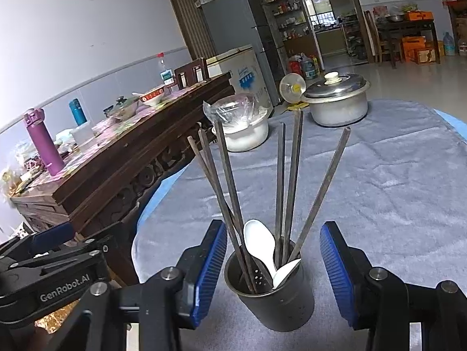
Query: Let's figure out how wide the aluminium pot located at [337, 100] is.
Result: 7.7 in
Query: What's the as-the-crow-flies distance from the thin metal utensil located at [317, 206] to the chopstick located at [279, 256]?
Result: 3.2 in
